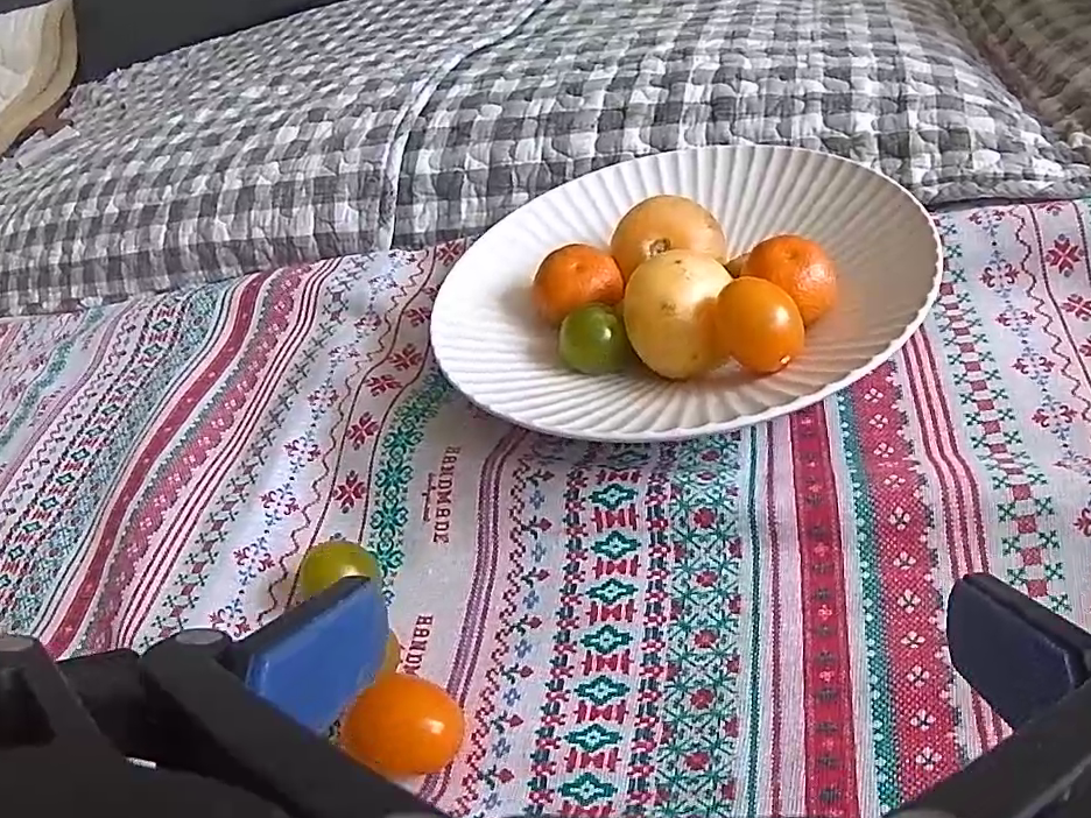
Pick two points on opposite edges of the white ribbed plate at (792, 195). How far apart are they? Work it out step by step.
Real span ≈ 20.7 cm
Edge pixels: (430, 344), (939, 245)
Span in the image = sqrt((939 - 430)^2 + (344 - 245)^2) = 519 px
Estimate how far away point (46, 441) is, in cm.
40.0
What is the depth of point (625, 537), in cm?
29.0
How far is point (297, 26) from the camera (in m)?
0.824
